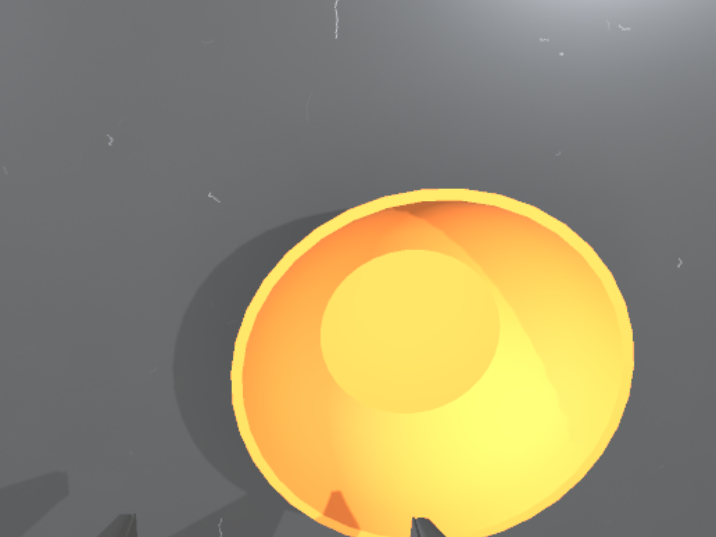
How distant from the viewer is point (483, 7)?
17.4 cm

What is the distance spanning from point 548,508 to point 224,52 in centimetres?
19.5

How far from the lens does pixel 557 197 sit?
0.642 ft

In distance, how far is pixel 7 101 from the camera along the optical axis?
167 millimetres

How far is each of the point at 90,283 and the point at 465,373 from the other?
0.412ft

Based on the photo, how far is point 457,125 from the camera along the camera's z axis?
0.605 ft

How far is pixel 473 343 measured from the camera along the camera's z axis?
8.07 inches

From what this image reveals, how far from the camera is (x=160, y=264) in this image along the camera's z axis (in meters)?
0.19

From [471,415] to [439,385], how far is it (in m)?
0.01

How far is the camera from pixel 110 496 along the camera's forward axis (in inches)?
8.48

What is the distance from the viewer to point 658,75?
186mm

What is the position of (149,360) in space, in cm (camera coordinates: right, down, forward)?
(-7.0, 3.1, 19.9)

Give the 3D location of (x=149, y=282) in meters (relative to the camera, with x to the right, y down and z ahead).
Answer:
(-0.067, 0.004, 0.190)
